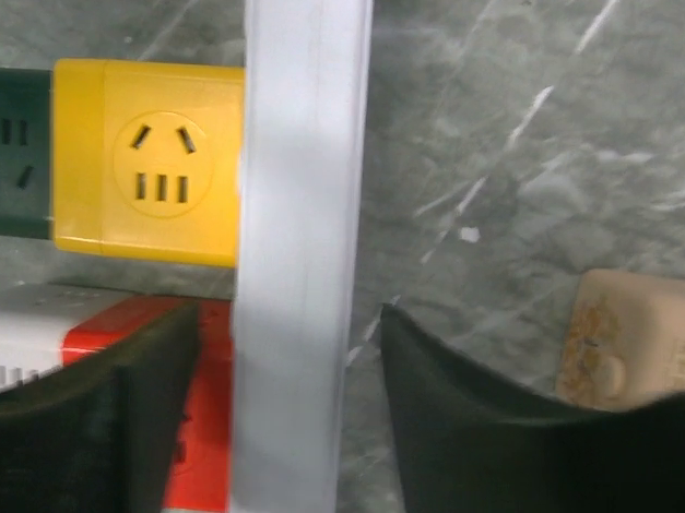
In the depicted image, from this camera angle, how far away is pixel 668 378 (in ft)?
0.449

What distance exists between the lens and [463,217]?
0.630ft

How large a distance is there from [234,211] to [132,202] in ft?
0.102

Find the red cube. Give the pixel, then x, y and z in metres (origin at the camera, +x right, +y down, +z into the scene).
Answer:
(210, 430), at (-0.042, 0.055, 0.146)

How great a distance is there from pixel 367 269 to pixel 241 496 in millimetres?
100

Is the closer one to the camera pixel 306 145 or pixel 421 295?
pixel 306 145

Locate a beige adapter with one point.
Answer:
(669,332)

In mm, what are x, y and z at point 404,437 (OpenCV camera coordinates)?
(13, 39, 104)

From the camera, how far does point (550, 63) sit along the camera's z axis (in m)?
0.181

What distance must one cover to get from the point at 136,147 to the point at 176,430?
0.262ft

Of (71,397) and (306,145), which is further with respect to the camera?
(306,145)

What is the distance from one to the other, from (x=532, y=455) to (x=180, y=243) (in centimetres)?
11.2

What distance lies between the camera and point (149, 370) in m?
0.098

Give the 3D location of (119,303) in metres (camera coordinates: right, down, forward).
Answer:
(-0.089, 0.019, 0.183)

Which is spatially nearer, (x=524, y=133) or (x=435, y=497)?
(x=435, y=497)

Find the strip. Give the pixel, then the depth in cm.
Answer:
(297, 212), 11.7 cm

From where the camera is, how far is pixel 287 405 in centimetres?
12.4

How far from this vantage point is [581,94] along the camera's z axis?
0.181m

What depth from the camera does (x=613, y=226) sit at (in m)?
0.187

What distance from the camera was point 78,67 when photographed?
0.131 metres
